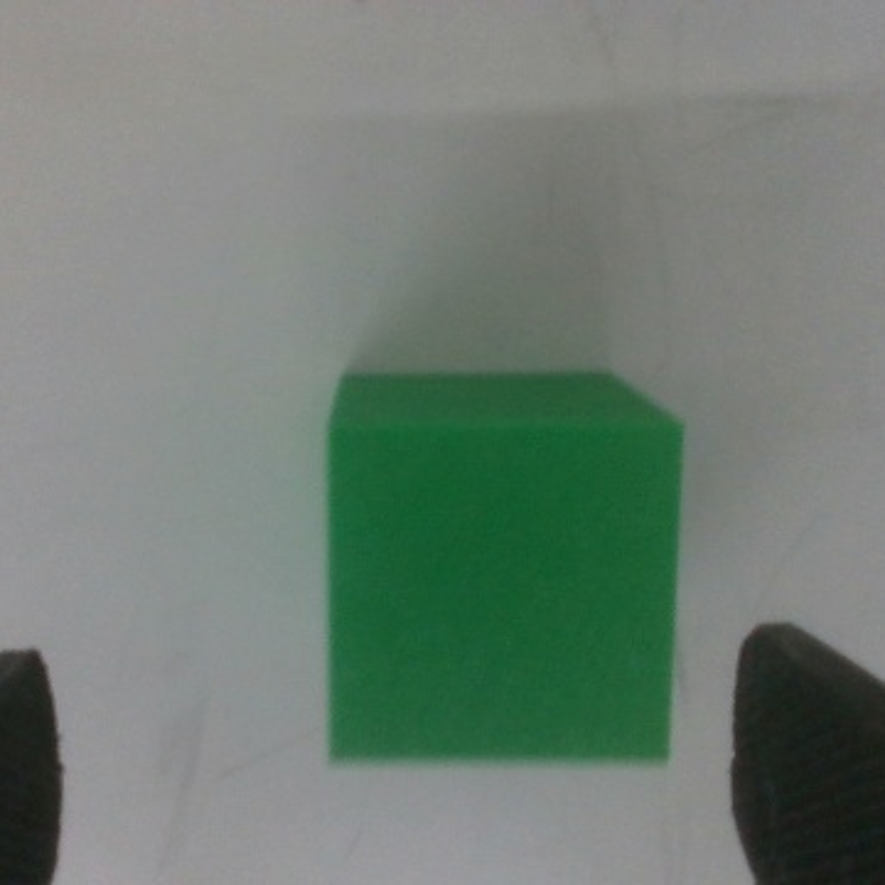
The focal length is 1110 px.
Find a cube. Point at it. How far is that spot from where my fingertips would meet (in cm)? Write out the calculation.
Where the fingertips would meet: at (404, 733), depth ≈ 11.9 cm
Cube: at (500, 566), depth ≈ 15.4 cm
Forward = object depth - fingertip depth = 15.4 - 11.9 = 3.5 cm
Right of the fingertips ≈ 1.4 cm
Down from the fingertips ≈ -1.4 cm
Total distance = √(forward² + right² + down²) = √(3.5² + 1.4² + (-1.4)²) = 4.0 cm
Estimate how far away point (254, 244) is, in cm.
19.4
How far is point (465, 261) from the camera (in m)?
0.194
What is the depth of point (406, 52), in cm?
18.8
